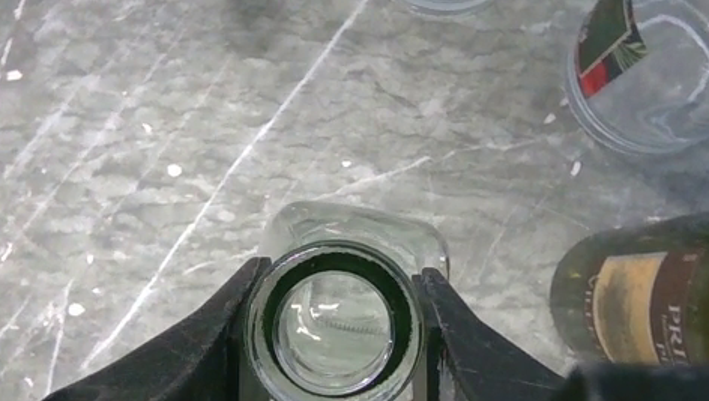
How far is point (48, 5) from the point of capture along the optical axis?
0.39 meters

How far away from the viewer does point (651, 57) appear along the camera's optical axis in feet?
0.85

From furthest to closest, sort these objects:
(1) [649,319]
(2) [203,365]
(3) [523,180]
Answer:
(3) [523,180], (1) [649,319], (2) [203,365]

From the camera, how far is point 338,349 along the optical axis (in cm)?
12.6

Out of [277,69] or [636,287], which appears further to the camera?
[277,69]

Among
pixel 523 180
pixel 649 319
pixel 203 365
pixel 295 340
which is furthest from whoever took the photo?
pixel 523 180

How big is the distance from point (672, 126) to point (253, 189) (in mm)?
222

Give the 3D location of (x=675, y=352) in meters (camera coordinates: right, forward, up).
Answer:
(0.100, 0.200, -0.047)

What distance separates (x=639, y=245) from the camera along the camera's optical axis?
25.0 centimetres

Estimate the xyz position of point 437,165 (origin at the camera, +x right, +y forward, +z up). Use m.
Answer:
(0.047, 0.368, 0.020)

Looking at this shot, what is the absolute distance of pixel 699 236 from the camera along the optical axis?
20.6 centimetres

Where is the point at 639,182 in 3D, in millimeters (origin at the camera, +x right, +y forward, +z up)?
(161, 362, 10)

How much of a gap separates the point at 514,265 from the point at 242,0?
0.22 metres

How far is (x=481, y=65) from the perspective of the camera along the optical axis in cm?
37.3

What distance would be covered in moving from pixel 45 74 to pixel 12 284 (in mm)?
123

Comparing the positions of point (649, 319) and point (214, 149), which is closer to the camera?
point (649, 319)

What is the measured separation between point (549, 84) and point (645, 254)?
161 mm

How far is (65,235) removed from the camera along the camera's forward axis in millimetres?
374

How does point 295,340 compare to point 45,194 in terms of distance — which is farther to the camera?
point 45,194

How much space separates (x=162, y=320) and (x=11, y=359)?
88 mm

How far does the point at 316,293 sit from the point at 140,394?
0.188 feet

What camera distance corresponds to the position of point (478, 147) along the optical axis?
368mm

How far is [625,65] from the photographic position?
280mm
